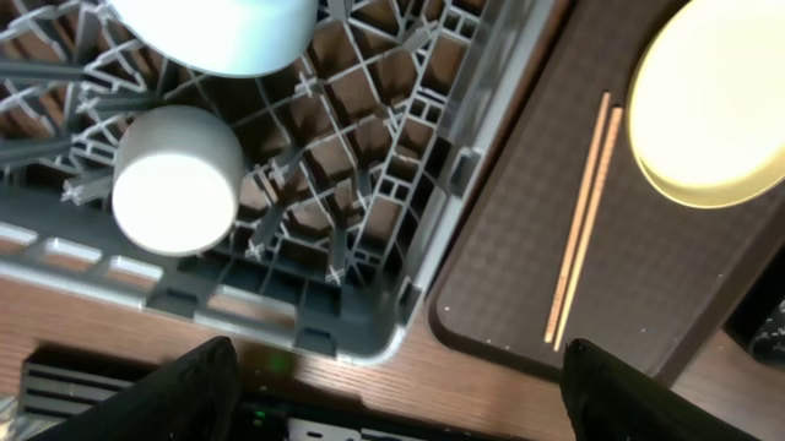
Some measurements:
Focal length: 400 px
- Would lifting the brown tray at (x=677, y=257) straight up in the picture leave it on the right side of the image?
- Yes
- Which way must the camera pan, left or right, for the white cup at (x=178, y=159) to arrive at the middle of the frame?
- Left
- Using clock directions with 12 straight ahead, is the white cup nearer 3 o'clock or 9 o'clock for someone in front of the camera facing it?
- 3 o'clock
